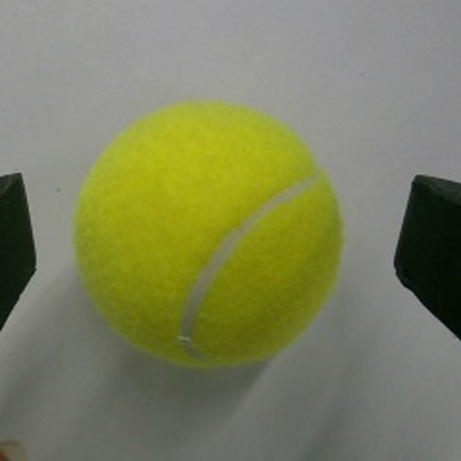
> Measure the width of the tennis ball from the image. Measure in inches. Just the number.
2.3
> From where this photo was taken, how far away is the tennis ball in inches? Just the number.
3.1
